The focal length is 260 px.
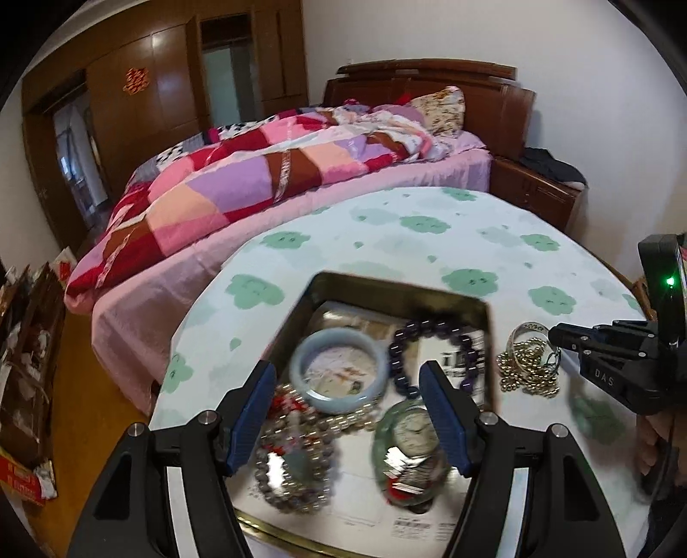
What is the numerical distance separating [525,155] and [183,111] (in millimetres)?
3165

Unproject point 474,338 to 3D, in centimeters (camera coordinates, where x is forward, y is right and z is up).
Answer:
(20.0, 10.6, -3.5)

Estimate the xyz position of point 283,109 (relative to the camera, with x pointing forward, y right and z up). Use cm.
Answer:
(257.6, -77.4, 228.1)

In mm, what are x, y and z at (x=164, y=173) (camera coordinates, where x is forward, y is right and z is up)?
(764, -707, 476)

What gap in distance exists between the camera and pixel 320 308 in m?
0.24

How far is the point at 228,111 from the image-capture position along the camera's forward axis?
276.7 centimetres

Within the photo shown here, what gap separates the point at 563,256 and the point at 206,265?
781 millimetres

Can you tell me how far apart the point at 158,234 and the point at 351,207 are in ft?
1.84

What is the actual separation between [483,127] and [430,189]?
4.284ft

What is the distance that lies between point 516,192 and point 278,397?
1521 millimetres

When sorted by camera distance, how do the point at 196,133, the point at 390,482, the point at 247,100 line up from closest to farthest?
the point at 390,482, the point at 196,133, the point at 247,100

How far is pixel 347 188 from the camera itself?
2.791 feet

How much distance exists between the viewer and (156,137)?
190.9 cm

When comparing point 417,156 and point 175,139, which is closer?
point 417,156

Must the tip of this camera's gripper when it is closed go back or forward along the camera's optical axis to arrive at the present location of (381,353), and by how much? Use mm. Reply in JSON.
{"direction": "forward", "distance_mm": 66}

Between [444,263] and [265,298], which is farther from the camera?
[444,263]

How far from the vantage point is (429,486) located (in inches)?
4.63

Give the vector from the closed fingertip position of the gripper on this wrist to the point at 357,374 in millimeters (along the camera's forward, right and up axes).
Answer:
(68, 8, -26)

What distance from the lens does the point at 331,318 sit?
238mm

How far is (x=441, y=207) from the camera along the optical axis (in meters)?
0.38

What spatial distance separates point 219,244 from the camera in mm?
655

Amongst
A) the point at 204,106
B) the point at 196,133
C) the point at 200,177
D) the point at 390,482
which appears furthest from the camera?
the point at 196,133

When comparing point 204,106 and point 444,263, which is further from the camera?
point 204,106

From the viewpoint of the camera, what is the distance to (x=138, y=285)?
0.54 m

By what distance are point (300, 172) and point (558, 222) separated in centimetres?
126.0

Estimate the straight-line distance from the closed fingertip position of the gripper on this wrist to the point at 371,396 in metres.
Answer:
0.06

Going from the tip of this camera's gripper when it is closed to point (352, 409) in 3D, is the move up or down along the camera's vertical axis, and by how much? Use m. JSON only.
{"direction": "down", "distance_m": 0.041}
